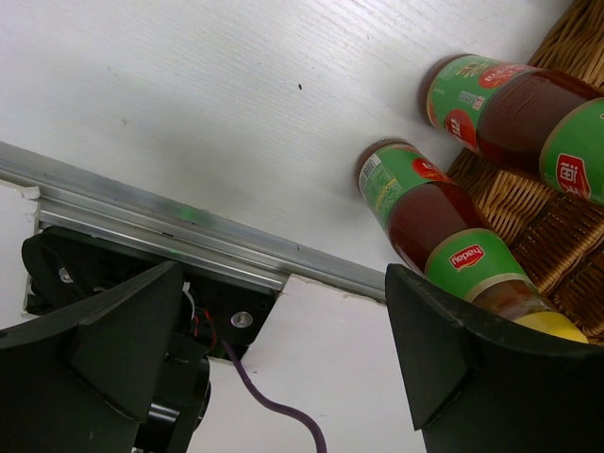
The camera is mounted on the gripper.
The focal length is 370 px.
How far is the spot at (111, 73) from me, looking through this camera?
a: 0.131 m
b: 0.238 m
Answer: b
How far back from the lens is the spot at (200, 112)?
a: 0.257 m
b: 0.450 m
c: 0.788 m
d: 0.146 m
Answer: a
What's the distance to the spot at (475, 68) from the camera position?
a: 0.216 m
b: 0.056 m
c: 0.110 m
Answer: a
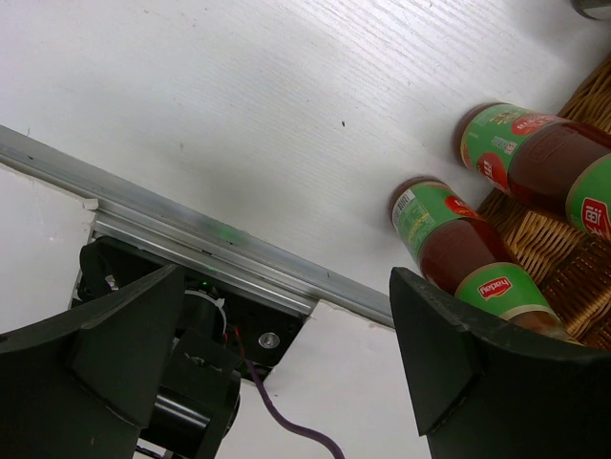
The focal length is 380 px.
How far is the spot at (349, 173) from me, looking through this camera?
a: 0.154 m
b: 1.114 m
c: 0.298 m
d: 0.576 m
Answer: c
How far back from the lens is the spot at (239, 58)?
a: 0.259 m
b: 0.149 m
Answer: a
What's the distance to the spot at (550, 286) from the camera position?
a: 0.164 m
b: 0.335 m
Answer: b
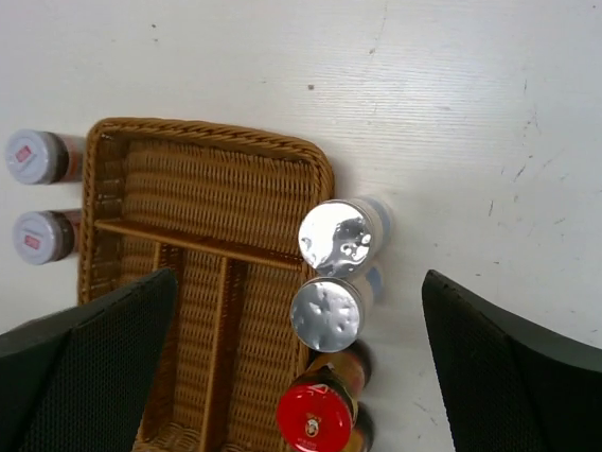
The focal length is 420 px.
How far is the spot at (15, 268) from me, looking through this camera?
a: 0.617 m
b: 0.380 m
Answer: a
How far back from the lens is the spot at (124, 149)?
a: 0.293 m
b: 0.166 m
c: 0.917 m
d: 0.519 m
Answer: d
What's the distance to the spot at (368, 181) from the camera position?
a: 0.800 m
b: 0.447 m
Answer: b
